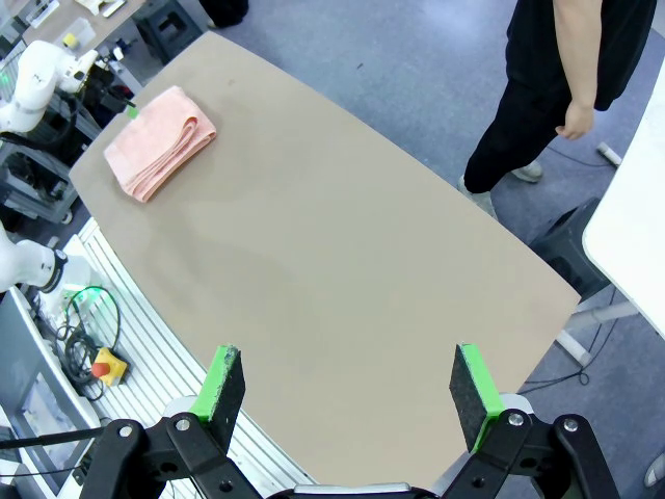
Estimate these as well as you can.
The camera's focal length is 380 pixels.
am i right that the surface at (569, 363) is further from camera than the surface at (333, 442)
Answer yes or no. yes
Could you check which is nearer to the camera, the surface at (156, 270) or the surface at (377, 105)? surface at (156, 270)
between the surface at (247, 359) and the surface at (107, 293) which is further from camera surface at (107, 293)
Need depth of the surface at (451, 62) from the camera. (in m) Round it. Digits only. 1.85
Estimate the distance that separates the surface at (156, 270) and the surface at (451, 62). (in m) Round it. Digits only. 1.87
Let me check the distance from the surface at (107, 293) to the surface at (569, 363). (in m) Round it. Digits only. 1.78
